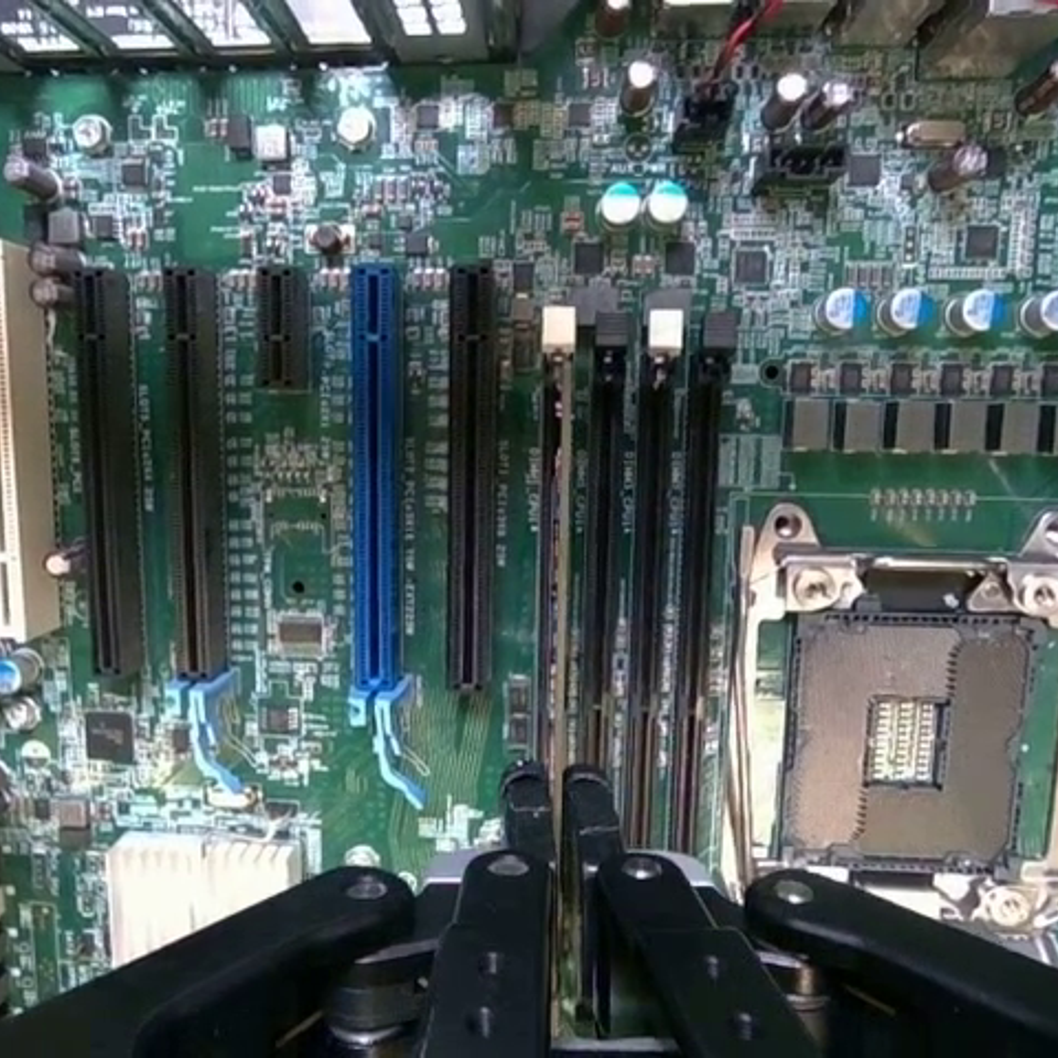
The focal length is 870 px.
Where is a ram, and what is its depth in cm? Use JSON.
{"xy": [560, 552], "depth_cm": 18.8}
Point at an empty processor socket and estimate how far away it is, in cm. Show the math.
Pixel: (918, 739)
Endpoints: (899, 863), (916, 615)
Size in the image = sqrt((916 - 899)^2 + (863 - 615)^2) = 249 px
Real size ≈ 5.6 cm
Distance = focal length * real size / size in the image = 870 * 5.6 / 249 = 19.6 cm
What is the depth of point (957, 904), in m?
0.190
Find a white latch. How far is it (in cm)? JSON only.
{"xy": [560, 331], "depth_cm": 16.7}
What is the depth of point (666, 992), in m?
0.080
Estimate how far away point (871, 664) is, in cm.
18.7
